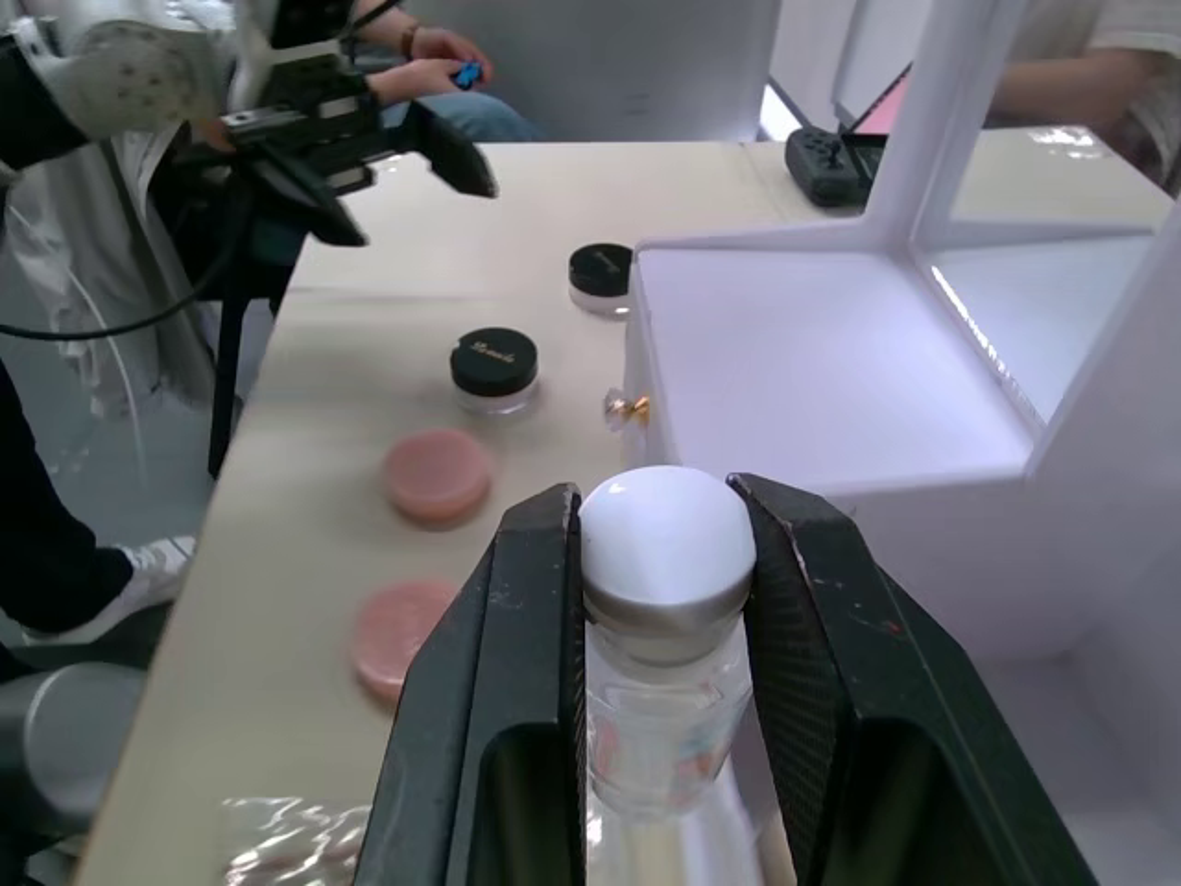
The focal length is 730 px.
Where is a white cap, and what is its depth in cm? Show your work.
Location: (667, 530)
Edges: (664, 465), (672, 655)
Apparent span = √((672 - 664)² + (655 - 465)²) = 190 px
Real span ≈ 2.3 cm
Depth = focal length · real span / apparent span = 730 · 2.3 / 190 = 8.8 cm
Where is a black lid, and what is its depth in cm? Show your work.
Location: (493, 360)
Edges: (451, 362), (536, 362)
Apparent span = 536 - 451 = 85 px
Real span ≈ 4.9 cm
Depth = focal length · real span / apparent span = 730 · 4.9 / 85 = 42.1 cm
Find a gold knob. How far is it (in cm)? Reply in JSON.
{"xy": [620, 410], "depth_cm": 30.9}
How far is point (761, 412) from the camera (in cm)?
25.8
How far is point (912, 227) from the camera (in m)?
0.333
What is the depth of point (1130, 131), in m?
0.881
